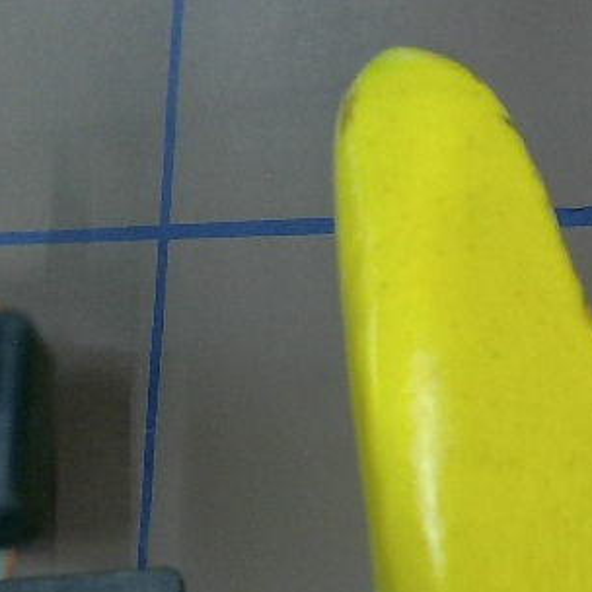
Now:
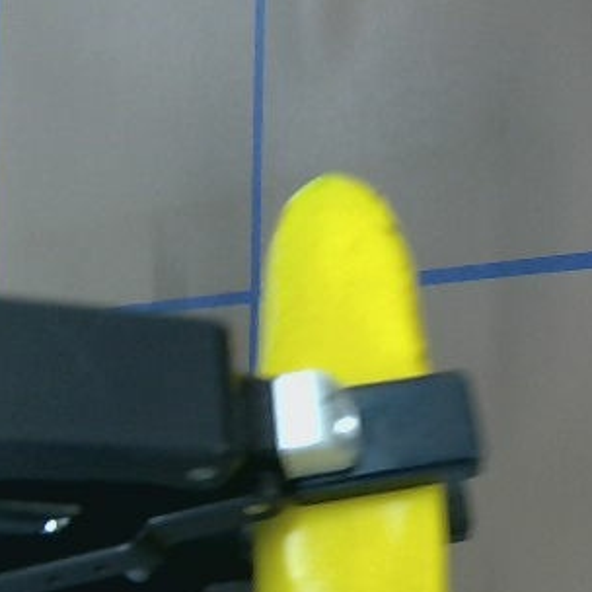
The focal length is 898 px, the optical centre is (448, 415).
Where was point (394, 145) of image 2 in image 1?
[327, 72]
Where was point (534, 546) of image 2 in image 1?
hidden
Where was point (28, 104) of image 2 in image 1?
out of view
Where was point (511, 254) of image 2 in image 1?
hidden
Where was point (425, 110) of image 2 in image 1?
[364, 34]
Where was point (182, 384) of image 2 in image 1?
moved
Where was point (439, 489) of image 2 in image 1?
moved
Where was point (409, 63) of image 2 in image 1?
out of view
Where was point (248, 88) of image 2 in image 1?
out of view
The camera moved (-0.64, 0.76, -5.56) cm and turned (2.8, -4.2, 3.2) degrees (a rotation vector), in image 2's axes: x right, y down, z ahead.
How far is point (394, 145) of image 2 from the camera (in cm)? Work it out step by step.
In image 1: (327, 72)
Lens distortion: small
With the camera's turn undone = (327, 72) rotated by (-2.8, 4.2, -3.2) degrees = (378, 129)
Parallax in x = 378 - 394 = -16 px
Pixels from centre = 378 - 448 = -70 px
Depth = (focal length × move right - pixels from centre × move ahead) / parallax = (898 × (-0.64) - (-70) × (-5.56)) / (-16) = (-574.72 - 389.2) / (-16) = -963.92 / (-16) = 60.2 cm
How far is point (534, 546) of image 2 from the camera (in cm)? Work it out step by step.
In image 1: hidden, so can't triangulate
Depth ≈ 54.4 cm
